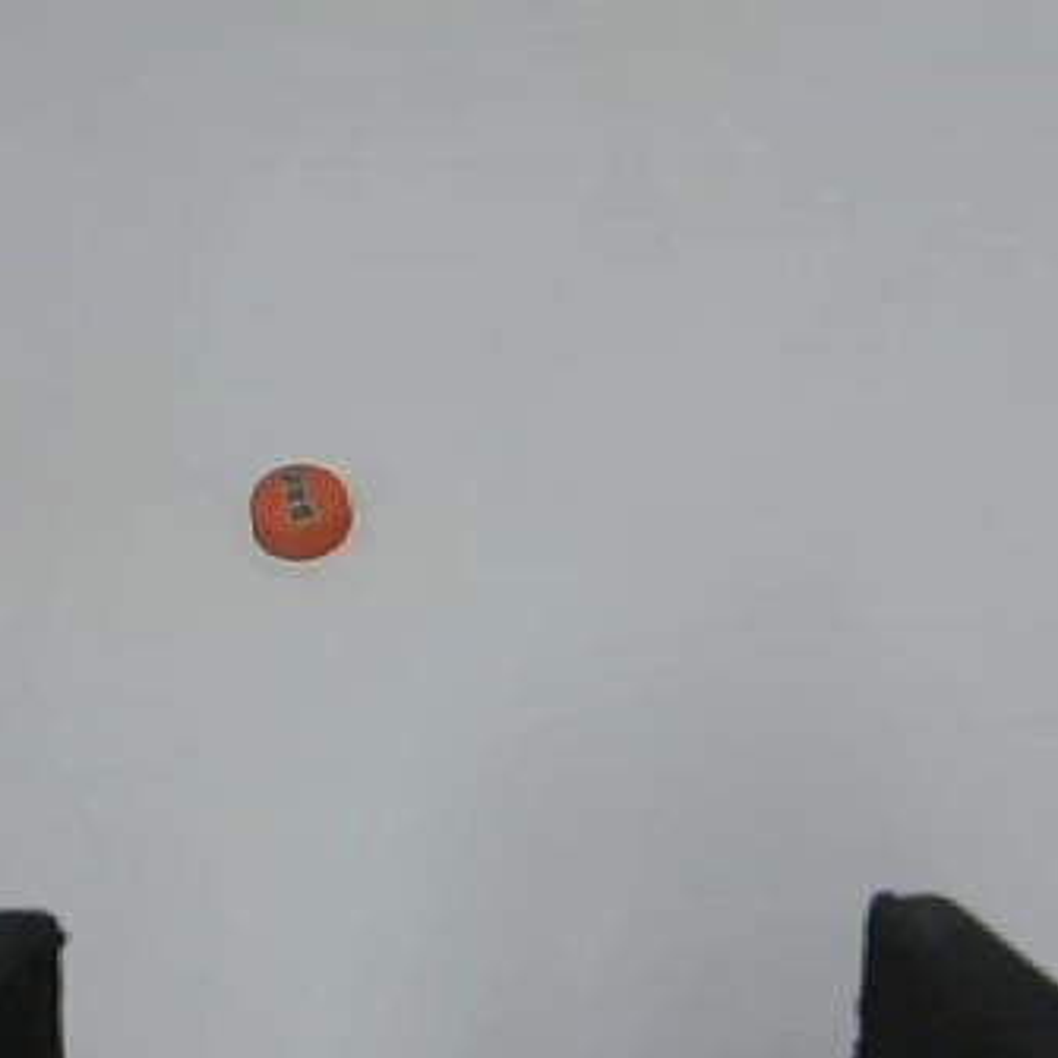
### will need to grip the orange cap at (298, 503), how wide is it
2.9 centimetres

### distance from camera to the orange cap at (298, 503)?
45.8 centimetres

